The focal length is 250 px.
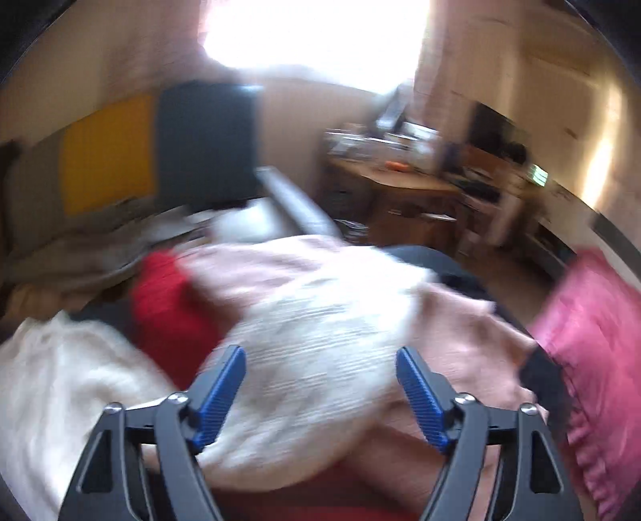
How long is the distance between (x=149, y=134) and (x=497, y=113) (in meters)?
2.364

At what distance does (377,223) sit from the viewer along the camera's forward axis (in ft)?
3.007

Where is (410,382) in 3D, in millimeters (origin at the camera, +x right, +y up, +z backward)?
(38, -44, -94)

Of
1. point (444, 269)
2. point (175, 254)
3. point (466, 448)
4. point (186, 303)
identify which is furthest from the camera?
point (444, 269)

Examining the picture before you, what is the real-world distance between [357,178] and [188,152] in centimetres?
62.9

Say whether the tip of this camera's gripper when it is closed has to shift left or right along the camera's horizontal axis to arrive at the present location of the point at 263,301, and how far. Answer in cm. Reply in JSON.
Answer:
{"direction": "left", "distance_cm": 4.7}

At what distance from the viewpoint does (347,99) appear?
3.301 ft

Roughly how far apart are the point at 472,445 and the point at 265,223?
67.8 centimetres

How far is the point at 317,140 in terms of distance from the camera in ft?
3.524

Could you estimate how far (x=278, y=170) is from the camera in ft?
3.566

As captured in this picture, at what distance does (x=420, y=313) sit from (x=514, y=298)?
165.2 centimetres

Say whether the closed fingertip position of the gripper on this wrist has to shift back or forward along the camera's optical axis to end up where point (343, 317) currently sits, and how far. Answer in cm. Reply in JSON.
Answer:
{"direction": "forward", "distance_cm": 5.4}

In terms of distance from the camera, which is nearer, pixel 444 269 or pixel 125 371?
pixel 125 371

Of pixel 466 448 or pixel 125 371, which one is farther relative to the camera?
pixel 125 371

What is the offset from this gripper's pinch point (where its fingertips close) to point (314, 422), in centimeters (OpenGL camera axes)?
(-0.5, -5.3, -0.8)

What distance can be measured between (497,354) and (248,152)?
0.872 metres

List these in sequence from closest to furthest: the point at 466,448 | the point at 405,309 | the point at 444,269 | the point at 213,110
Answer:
1. the point at 466,448
2. the point at 405,309
3. the point at 444,269
4. the point at 213,110

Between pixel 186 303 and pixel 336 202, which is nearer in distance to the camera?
pixel 186 303

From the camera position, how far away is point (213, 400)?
74mm

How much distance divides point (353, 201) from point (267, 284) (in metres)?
1.111

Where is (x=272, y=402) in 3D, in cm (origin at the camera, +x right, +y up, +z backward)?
(-3.3, -8.4, -15.2)

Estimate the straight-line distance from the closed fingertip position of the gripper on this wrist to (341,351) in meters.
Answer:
0.040

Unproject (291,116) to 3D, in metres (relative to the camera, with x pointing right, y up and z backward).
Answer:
(-0.135, 0.757, -0.947)

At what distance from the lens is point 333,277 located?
0.684 ft

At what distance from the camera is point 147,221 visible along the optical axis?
0.592m

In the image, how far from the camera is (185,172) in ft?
2.188

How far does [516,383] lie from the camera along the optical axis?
15.6 cm
